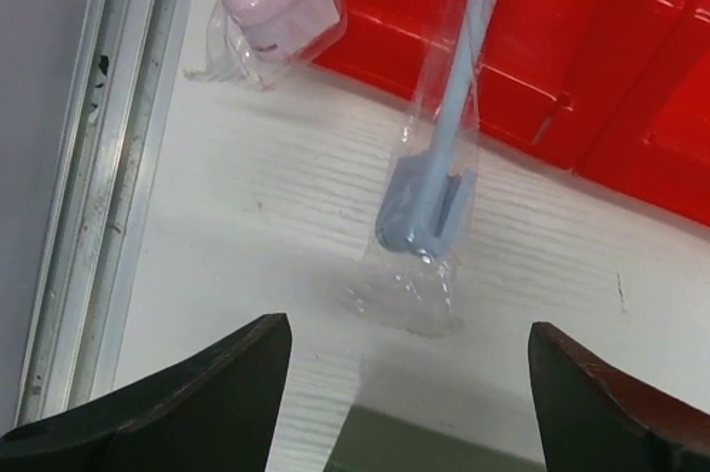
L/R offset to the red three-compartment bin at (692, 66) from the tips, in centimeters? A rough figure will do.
right by 8
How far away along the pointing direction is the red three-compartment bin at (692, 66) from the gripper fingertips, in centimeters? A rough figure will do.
6
